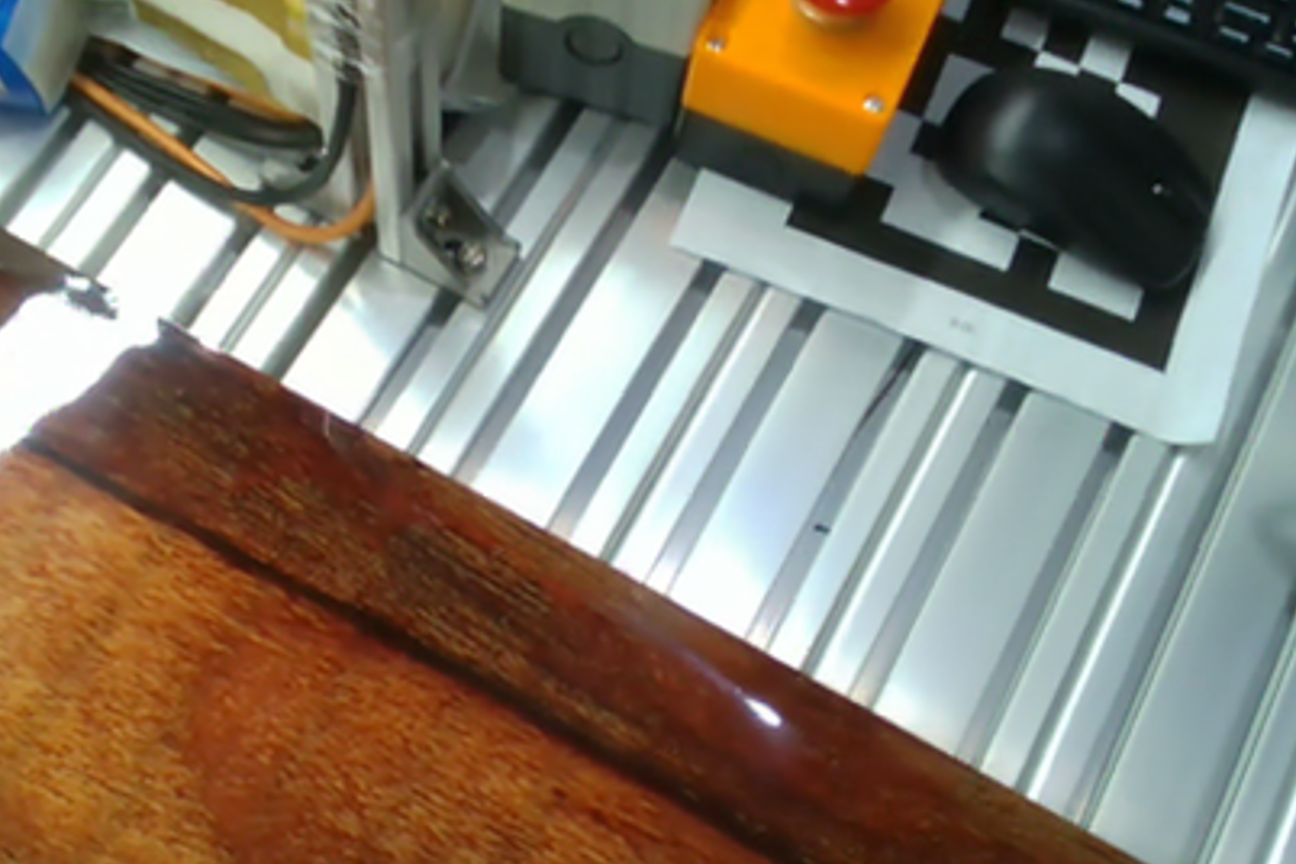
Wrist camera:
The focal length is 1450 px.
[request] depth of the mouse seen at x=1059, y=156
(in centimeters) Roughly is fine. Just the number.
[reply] 53
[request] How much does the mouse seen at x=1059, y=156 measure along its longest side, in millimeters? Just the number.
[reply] 103
